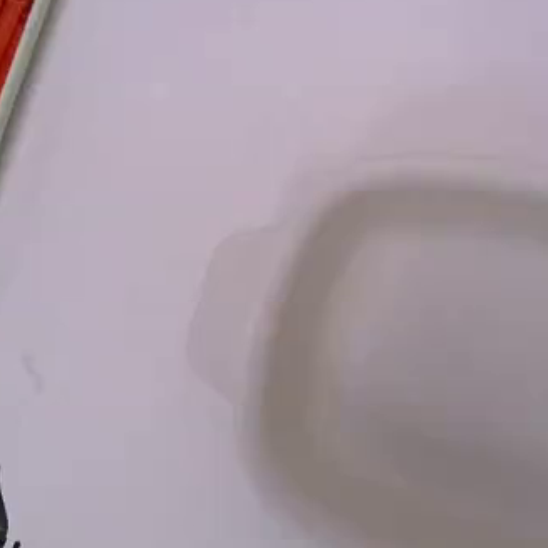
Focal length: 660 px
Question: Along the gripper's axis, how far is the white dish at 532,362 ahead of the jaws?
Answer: 14.2 centimetres.

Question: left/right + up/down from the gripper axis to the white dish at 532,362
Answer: You'd move 8.3 centimetres right and 7.8 centimetres down.

